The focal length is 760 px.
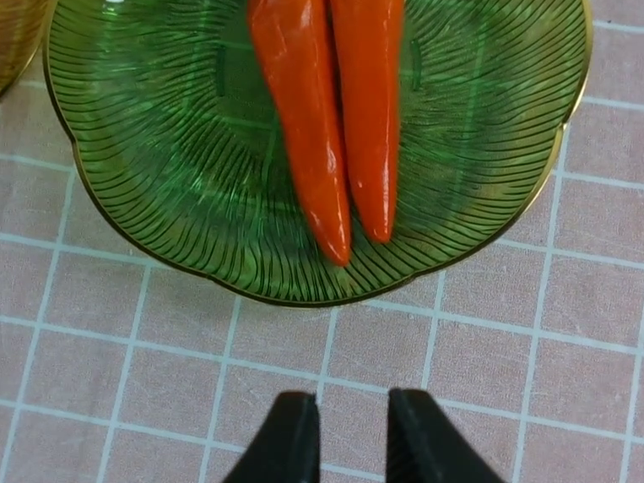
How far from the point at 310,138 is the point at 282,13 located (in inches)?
2.34

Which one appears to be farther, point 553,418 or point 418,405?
point 553,418

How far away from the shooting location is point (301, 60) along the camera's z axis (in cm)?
35.5

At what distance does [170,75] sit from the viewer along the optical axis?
39.4 cm

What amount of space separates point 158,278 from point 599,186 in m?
0.221

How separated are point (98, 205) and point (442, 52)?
0.184m

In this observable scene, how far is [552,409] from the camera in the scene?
1.170 feet

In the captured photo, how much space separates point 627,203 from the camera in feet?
1.213

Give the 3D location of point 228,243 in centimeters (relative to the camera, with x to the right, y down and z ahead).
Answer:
(-4.5, 0.1, 36.8)

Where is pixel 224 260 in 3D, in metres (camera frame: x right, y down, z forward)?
(-0.045, 0.009, 0.357)

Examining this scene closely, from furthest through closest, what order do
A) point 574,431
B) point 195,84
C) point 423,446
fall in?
point 195,84 > point 574,431 > point 423,446

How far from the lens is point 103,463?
366 millimetres

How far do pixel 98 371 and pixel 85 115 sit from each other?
0.408 feet

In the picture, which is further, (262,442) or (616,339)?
(616,339)

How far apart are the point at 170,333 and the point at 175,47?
14.7cm

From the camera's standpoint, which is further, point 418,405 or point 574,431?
point 574,431

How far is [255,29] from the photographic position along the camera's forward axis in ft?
1.184

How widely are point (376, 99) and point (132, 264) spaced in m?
0.145

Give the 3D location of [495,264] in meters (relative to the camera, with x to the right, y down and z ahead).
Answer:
(0.083, 0.011, 0.366)

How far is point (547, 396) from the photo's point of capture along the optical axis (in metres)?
0.358

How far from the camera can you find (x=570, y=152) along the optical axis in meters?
0.375

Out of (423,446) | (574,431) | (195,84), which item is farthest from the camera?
(195,84)

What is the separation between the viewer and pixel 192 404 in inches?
14.46
